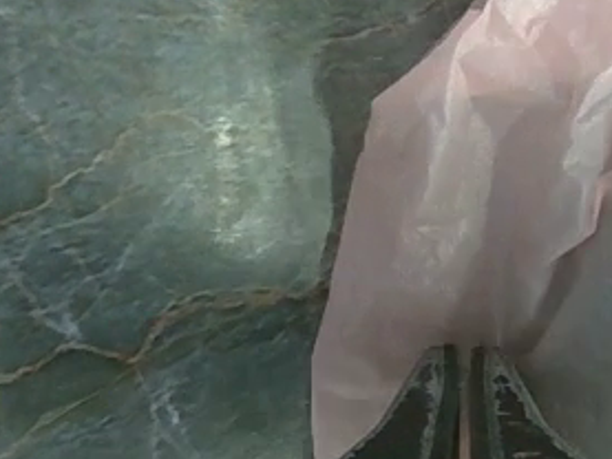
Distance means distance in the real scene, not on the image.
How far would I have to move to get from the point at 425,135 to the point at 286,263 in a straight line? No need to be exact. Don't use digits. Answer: One inch.
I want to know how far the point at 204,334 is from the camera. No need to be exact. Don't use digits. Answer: Six inches.
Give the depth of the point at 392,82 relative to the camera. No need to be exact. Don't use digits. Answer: Six inches.
